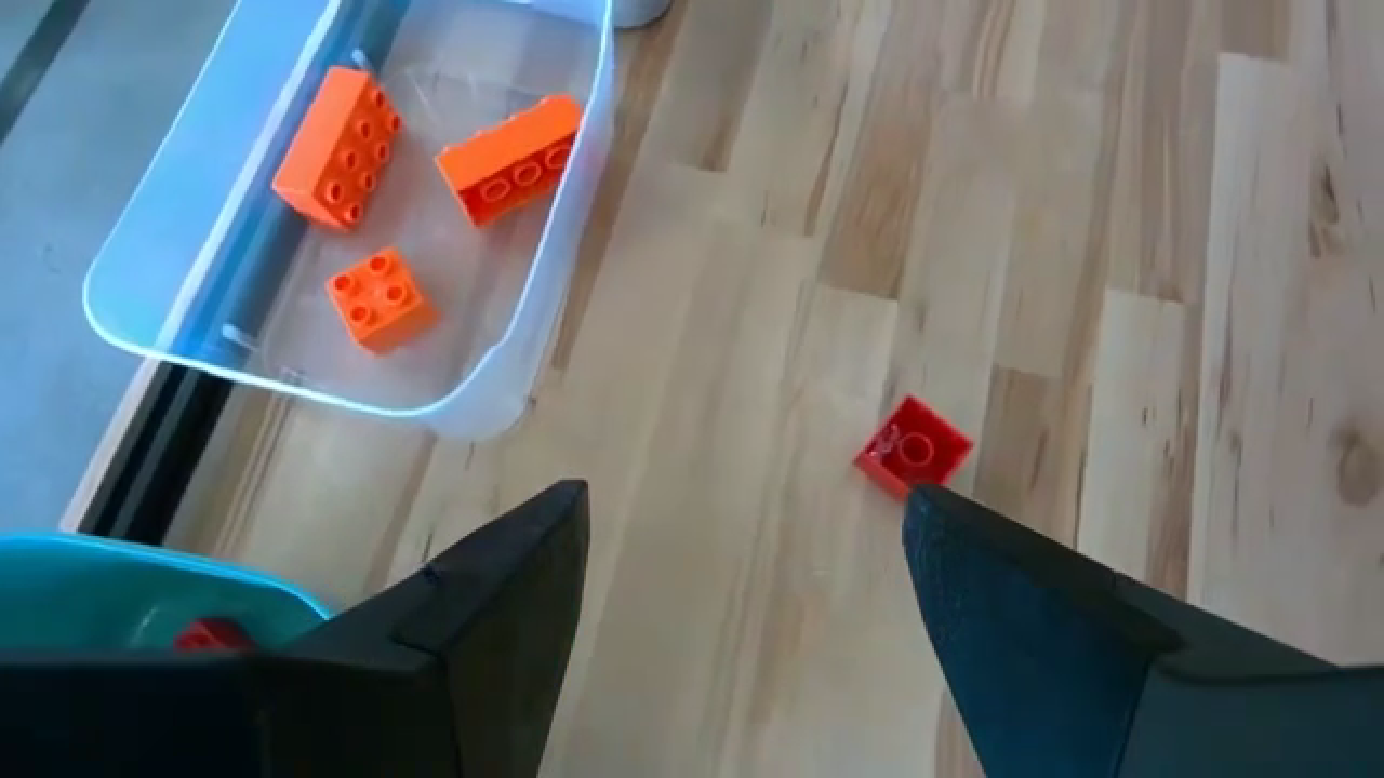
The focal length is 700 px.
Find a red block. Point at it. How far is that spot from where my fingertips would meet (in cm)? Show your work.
Where the fingertips would meet: at (761, 518), depth ≈ 11.0 cm
Red block: at (915, 452), depth ≈ 27.6 cm
Forward = object depth − fingertip depth = 27.6 − 11.0 = 16.6 cm
Right of the fingertips ≈ 7.6 cm
Down from the fingertips ≈ 0.3 cm
Distance = √(forward² + right² + down²) = √(16.6² + 7.6² + 0.3²) = 18.3 cm
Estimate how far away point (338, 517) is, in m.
0.287
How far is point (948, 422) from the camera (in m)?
0.294
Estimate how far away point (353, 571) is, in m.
0.281
